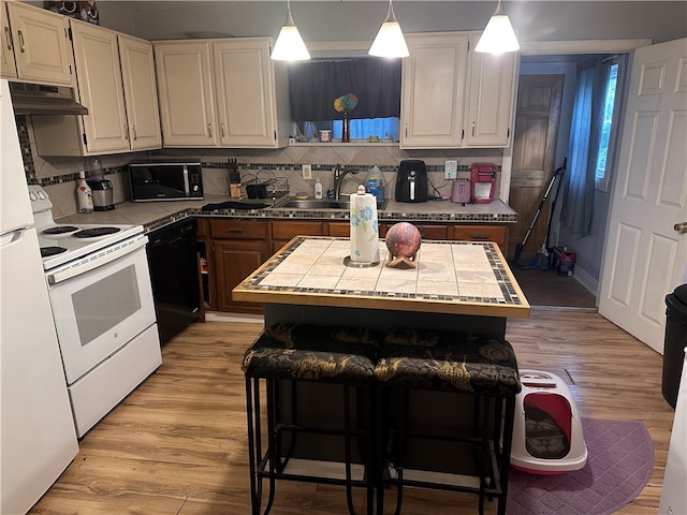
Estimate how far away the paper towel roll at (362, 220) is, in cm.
194.7
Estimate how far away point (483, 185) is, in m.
3.746
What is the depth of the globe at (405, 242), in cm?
195.5
